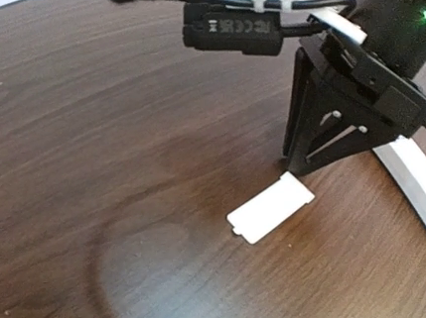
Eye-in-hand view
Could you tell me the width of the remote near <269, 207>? 2.4 centimeters
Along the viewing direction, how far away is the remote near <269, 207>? Estimated at 20.8 centimeters.
